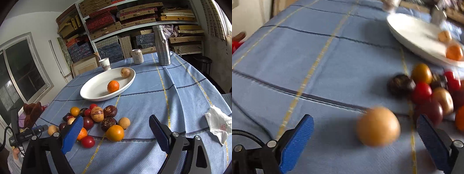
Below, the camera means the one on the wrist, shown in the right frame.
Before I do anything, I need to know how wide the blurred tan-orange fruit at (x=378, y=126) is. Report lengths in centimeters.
4 centimeters
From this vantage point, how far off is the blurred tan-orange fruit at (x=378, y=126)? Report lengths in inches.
5 inches
